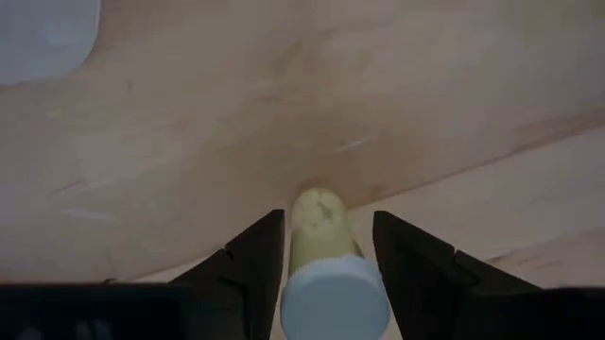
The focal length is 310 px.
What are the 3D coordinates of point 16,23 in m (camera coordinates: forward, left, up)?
(0.112, 0.106, 0.055)

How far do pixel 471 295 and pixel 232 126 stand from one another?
10.4 cm

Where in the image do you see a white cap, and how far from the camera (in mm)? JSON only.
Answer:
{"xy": [333, 301], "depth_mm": 81}

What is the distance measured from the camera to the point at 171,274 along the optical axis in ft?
0.49

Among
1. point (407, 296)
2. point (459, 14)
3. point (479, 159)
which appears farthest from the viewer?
point (479, 159)

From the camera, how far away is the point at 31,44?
4.49 inches

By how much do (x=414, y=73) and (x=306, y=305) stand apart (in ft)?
0.32

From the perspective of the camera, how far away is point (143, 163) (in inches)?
5.18

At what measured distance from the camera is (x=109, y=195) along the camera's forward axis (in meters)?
0.14

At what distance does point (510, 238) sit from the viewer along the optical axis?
15.3 cm

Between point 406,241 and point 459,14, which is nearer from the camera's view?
point 406,241

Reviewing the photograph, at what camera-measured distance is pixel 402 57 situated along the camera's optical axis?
12.2cm

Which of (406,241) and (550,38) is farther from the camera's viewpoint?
(550,38)

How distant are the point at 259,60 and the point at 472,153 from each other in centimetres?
10.1

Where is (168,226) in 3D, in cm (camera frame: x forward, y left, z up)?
(14.2, 6.3, -2.5)

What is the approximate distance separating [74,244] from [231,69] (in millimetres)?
111

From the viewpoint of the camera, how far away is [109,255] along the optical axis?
0.478 ft

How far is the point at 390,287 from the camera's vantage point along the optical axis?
89 mm
